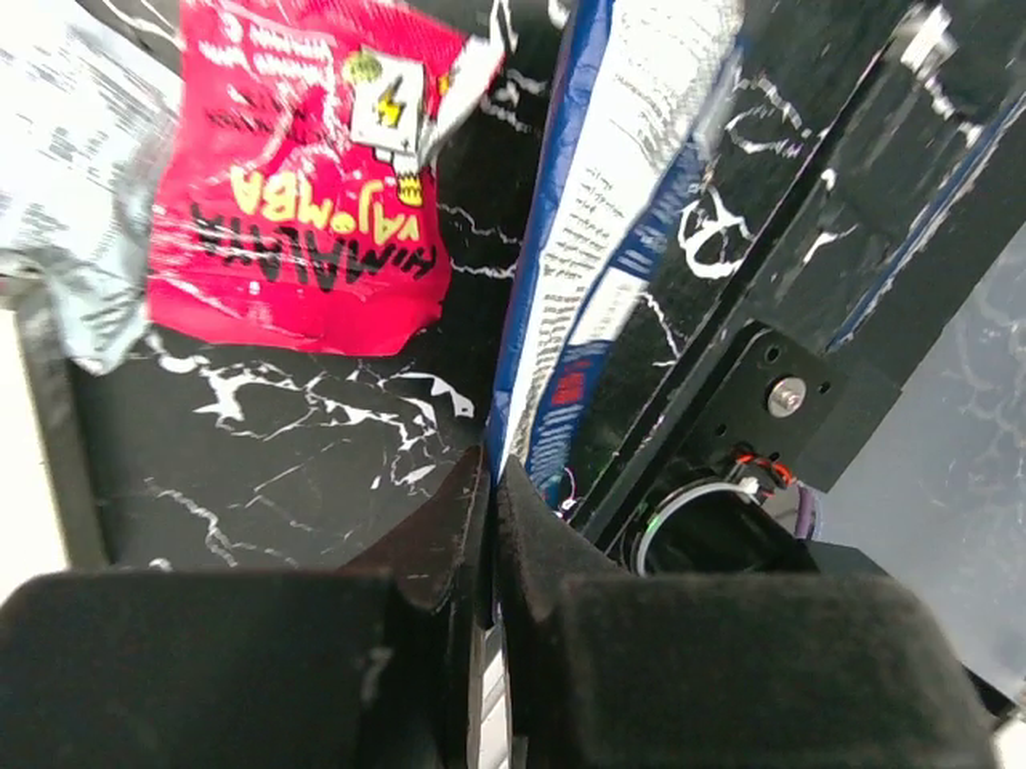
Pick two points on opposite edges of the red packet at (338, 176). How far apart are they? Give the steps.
Actual size ≈ 7.3 cm
Edge pixels: (173, 153), (435, 190)
Apparent size = √((435 - 173)² + (190 - 153)²) = 265 px
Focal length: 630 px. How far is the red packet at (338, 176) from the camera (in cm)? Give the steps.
Distance from the camera = focal length × actual size / apparent size = 630 × 7.3 / 265 = 17.4 cm
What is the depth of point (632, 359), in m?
0.257
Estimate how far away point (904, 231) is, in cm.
27.5
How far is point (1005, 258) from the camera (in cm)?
29.9
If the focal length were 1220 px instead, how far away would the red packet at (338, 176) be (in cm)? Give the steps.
Distance from the camera = focal length × actual size / apparent size = 1220 × 7.3 / 265 = 33.6 cm
